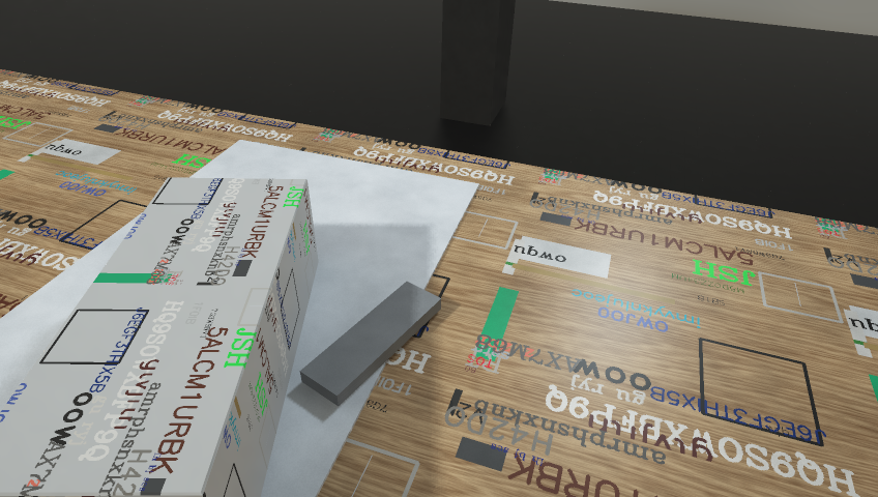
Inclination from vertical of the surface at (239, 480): 0 degrees
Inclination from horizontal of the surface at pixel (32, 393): 0 degrees
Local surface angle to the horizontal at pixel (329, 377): 0 degrees
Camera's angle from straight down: 53 degrees
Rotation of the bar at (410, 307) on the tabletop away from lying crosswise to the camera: 54 degrees
